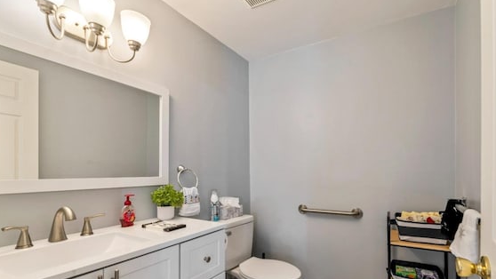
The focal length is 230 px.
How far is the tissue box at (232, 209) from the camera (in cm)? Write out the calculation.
Edges: (219, 208), (242, 208)
True size ≈ 18.9 cm
Apparent size = 242 − 219 = 23 px
Depth = focal length × true size ÷ apparent size = 230 × 18.9 ÷ 23 = 189.0 cm
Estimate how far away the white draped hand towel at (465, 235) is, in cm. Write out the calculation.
Edges: (478, 211), (462, 258)
True size ≈ 21.0 cm
Apparent size = √((478 − 462)² + (258 − 211)²) = 50 px
Depth = focal length × true size ÷ apparent size = 230 × 21.0 ÷ 50 = 96.6 cm
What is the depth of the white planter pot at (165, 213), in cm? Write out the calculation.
Edges: (156, 213), (174, 213)
True size ≈ 11.0 cm
Apparent size = 174 − 156 = 18 px
Depth = focal length × true size ÷ apparent size = 230 × 11.0 ÷ 18 = 140.6 cm
